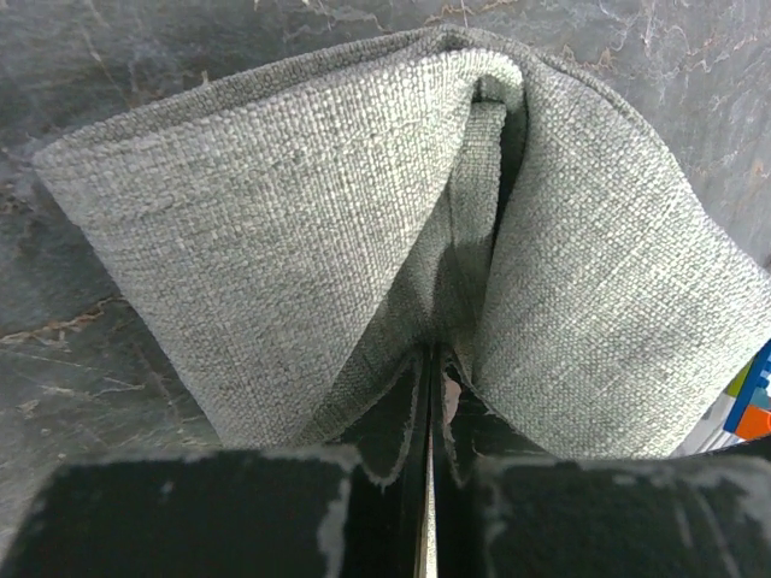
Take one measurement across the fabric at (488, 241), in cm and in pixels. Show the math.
Physical size ≈ 11.6 cm
Edges: (81, 227), (741, 250)
Apparent size = sqrt((741 - 81)^2 + (250 - 227)^2) = 660 px
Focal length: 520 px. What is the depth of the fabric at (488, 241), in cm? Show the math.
Distance = focal length * physical size / apparent size = 520 * 11.6 / 660 = 9.1 cm
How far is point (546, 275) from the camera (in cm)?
10.6
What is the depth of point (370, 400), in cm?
11.9
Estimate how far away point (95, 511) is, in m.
0.031
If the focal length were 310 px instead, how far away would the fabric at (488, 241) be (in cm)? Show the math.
Distance = focal length * physical size / apparent size = 310 * 11.6 / 660 = 5.4 cm
